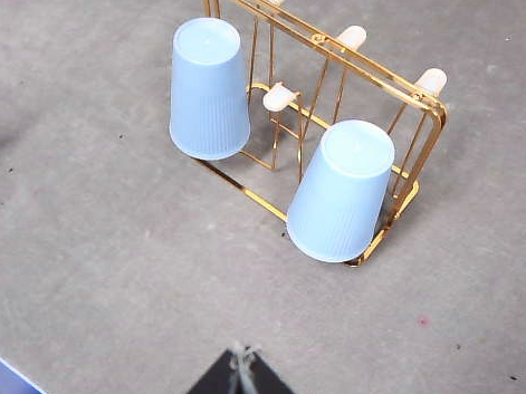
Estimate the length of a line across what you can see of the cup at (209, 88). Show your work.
True span ≈ 6.4 cm
Opposite edges: (171, 88), (245, 88)
Span in pixels = 245 − 171 = 74 px
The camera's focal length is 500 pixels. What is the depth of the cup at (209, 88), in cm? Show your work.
Depth = focal length × true span / span in pixels = 500 × 6.4 / 74 = 43.2 cm
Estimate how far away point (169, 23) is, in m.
0.629
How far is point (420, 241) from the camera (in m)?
0.507
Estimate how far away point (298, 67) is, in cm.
60.2
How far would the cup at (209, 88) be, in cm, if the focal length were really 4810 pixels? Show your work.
Depth = focal length × true span / span in pixels = 4810 × 6.4 / 74 = 416.0 cm
